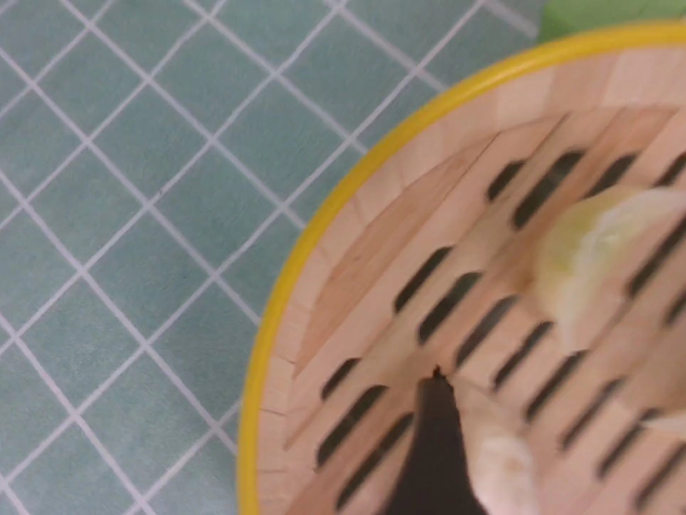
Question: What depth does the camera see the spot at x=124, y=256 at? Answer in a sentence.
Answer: I'd estimate 279 mm.

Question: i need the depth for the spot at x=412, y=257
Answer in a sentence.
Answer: The spot at x=412, y=257 sits about 212 mm away.

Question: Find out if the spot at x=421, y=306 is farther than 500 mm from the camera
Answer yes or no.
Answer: No

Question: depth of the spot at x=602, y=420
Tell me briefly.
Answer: Maybe 197 mm.

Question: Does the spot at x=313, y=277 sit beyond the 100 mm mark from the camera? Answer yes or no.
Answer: Yes

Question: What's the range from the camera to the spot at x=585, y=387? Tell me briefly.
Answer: Depth: 198 mm.

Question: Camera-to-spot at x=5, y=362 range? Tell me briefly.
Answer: Approximately 278 mm.

